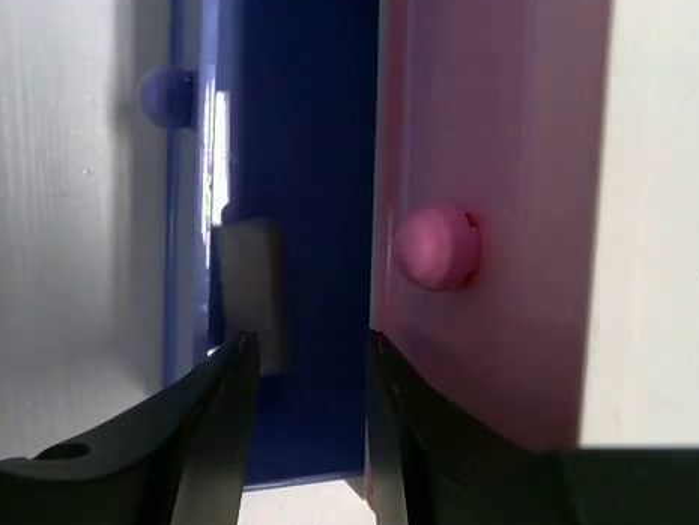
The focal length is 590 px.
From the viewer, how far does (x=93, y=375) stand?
21.3 centimetres

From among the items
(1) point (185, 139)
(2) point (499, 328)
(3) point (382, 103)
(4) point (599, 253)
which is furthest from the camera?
(1) point (185, 139)

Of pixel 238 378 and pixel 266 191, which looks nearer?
pixel 238 378

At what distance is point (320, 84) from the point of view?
0.223 metres

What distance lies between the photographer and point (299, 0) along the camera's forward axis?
21.7 centimetres

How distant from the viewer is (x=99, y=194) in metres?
0.208

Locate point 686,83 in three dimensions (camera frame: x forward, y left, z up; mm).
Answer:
(93, -53, 28)

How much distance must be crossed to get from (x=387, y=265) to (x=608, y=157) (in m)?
0.075

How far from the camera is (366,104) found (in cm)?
22.3

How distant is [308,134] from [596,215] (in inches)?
5.87

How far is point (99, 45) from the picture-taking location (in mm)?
204

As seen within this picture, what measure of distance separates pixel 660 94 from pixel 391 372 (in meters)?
0.066

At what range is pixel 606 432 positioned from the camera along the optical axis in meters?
0.094

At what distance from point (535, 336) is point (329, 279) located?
124 millimetres

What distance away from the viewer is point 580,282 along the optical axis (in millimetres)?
93

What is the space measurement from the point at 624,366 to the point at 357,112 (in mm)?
154

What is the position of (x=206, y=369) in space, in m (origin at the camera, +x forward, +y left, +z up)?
(0.113, 0.028, -0.021)

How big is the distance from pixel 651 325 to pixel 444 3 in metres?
0.082

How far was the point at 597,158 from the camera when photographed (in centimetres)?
9.0

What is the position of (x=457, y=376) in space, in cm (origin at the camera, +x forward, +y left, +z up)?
(12.5, -2.3, -2.4)

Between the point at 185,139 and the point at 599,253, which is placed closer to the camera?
the point at 599,253

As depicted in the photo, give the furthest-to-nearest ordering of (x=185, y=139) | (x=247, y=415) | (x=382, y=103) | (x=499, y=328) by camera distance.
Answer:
(x=185, y=139)
(x=382, y=103)
(x=247, y=415)
(x=499, y=328)
